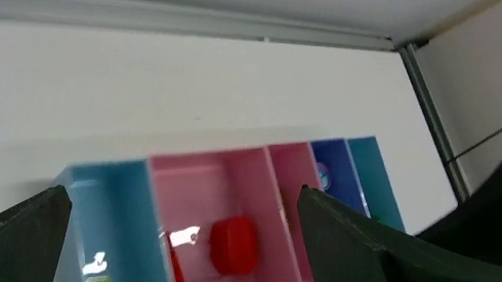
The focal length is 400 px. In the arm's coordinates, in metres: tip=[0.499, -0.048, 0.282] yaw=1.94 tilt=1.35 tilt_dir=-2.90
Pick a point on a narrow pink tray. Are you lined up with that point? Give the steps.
Narrow pink tray: at (201, 188)
Spot straight below the gripper: (46, 279)
Gap right in the picture ≈ 0.158 m
Gap up in the picture ≈ 0.112 m
Picture right, in the arm's axes = (cos(yaw), sin(yaw)) = (cos(1.94), sin(1.94)) = (-0.361, 0.933)
Picture up, in the arm's axes = (-sin(yaw), cos(yaw)) = (-0.933, -0.361)
Move = gap right · picture right + gap up · picture up = 0.158 · (-0.361, 0.933) + 0.112 · (-0.933, -0.361) = (-0.162, 0.107) m
New position = tip + move = (0.499, -0.048) + (-0.162, 0.107) = (0.337, 0.059) m
Distance to move = √((-0.162)² + 0.107²) = 0.194 m
Lined up (within 0.02 m)? 0.194 ≥ 0.02, so no
